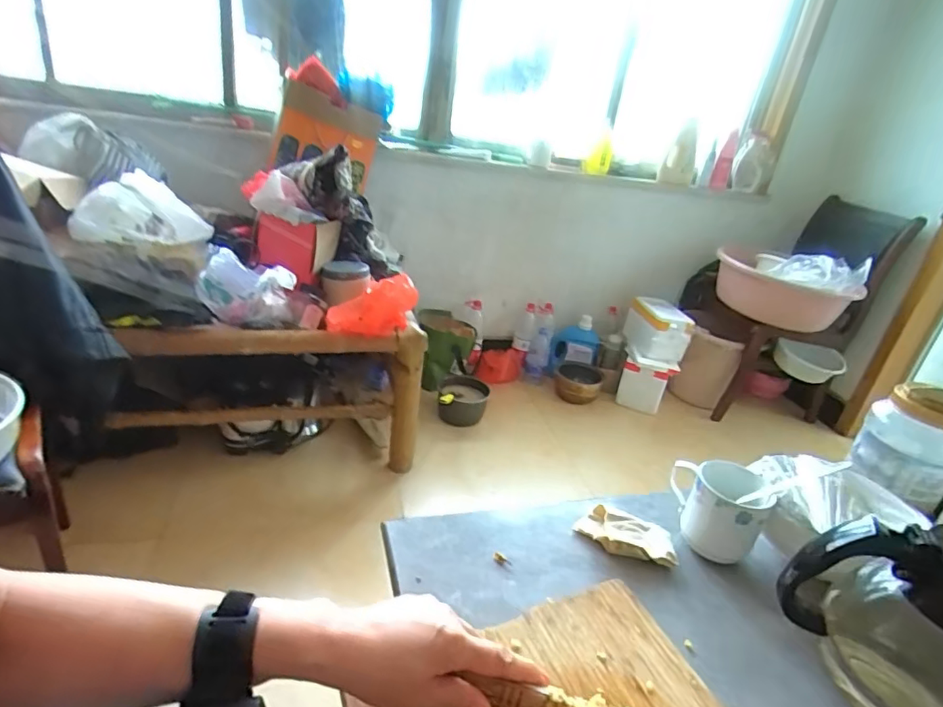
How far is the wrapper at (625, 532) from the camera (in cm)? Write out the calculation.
Opposite edges: (574, 523), (677, 564)
Actual size: about 12.5 cm
Apparent size = sqrt((677 - 574)^2 + (564 - 523)^2) = 111 px
Focal length: about 530 px
Depth = focal length * actual size / apparent size = 530 * 12.5 / 111 = 59.7 cm
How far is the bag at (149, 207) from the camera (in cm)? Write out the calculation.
Opposite edges: (68, 224), (213, 227)
Actual size: about 31.8 cm
Apparent size = sqrt((213 - 68)^2 + (227 - 224)^2) = 145 px
Depth = focal length * actual size / apparent size = 530 * 31.8 / 145 = 116.2 cm
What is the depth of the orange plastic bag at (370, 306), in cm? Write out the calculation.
Opposite edges: (326, 330), (416, 289)
Actual size: about 24.6 cm
Apparent size = sqrt((416 - 326)^2 + (330 - 289)^2) = 99 px
Depth = focal length * actual size / apparent size = 530 * 24.6 / 99 = 131.7 cm
